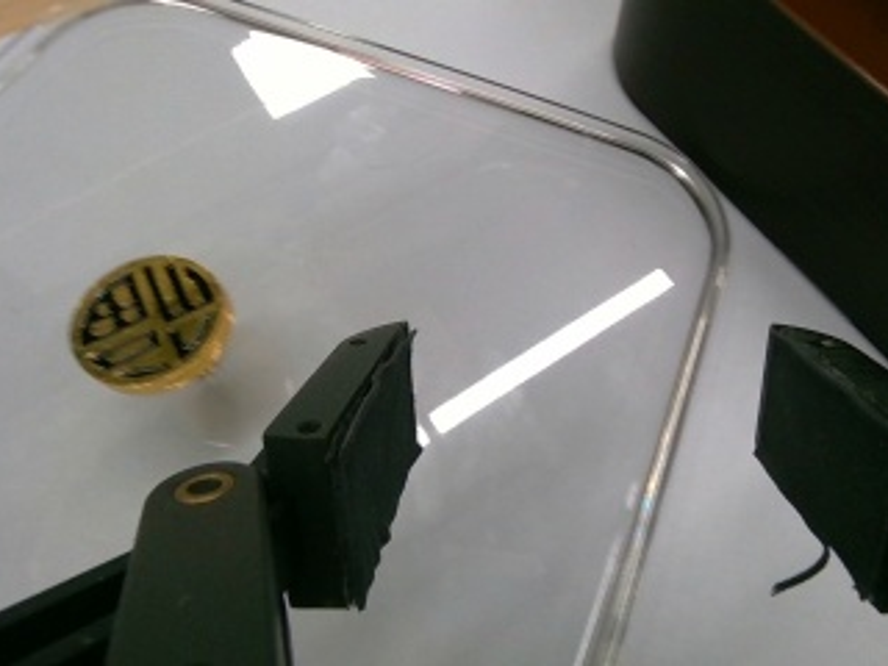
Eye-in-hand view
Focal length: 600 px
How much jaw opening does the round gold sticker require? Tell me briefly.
The real-world width of the round gold sticker is close to 0.035 meters.
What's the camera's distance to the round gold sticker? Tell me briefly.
From where the picture was taken, the round gold sticker is about 0.136 meters away.
